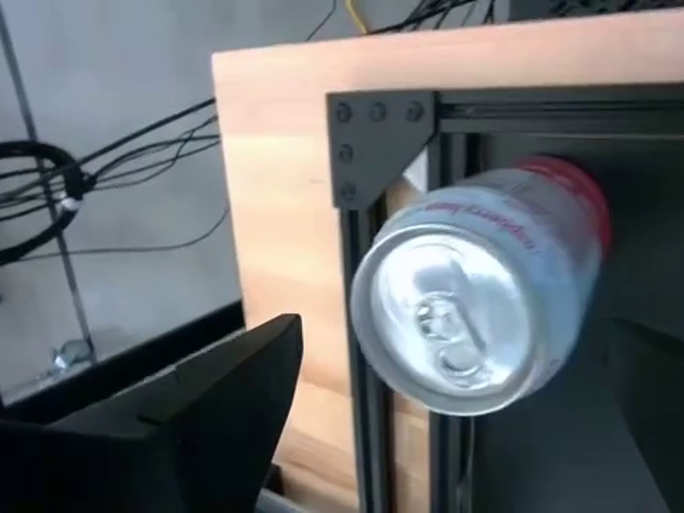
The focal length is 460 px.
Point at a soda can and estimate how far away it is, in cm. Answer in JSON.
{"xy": [478, 272], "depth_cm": 11.3}
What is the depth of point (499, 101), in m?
0.202
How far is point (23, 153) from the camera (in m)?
0.738
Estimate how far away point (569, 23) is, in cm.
19.5
